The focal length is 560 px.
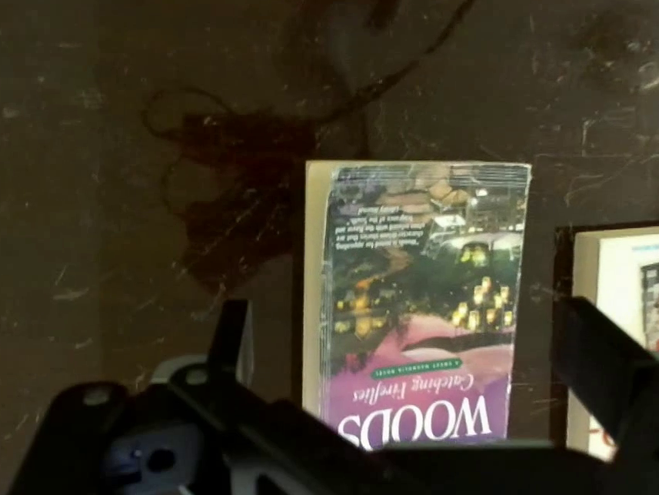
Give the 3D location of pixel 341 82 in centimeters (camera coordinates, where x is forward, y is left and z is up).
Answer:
(26.8, -0.5, 7.8)

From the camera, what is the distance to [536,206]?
0.297m

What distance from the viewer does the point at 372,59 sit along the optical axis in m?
0.268

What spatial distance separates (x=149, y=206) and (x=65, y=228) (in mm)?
40

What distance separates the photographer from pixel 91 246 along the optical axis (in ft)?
0.860

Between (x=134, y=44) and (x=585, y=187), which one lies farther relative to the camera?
(x=585, y=187)

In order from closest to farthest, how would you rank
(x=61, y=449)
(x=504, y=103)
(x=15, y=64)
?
1. (x=61, y=449)
2. (x=15, y=64)
3. (x=504, y=103)

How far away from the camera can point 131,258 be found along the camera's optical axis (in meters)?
0.266

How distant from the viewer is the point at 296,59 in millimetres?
262

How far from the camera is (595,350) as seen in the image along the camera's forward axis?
0.460 ft

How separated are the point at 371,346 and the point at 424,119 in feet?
0.369

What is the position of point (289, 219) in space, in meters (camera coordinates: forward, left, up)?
(0.276, 0.020, 0.014)

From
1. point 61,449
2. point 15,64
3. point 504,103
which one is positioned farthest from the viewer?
point 504,103

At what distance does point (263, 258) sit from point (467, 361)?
0.110 m

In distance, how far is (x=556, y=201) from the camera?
0.299 metres

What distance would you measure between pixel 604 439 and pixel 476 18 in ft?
0.759

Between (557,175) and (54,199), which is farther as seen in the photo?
(557,175)

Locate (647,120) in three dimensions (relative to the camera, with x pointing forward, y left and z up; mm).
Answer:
(299, -163, 65)

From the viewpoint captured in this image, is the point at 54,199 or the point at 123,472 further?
the point at 54,199

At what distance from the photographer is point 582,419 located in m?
0.317

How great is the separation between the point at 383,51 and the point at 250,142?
7.6 cm

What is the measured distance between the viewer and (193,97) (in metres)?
0.257

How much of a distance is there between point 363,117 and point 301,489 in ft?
0.709
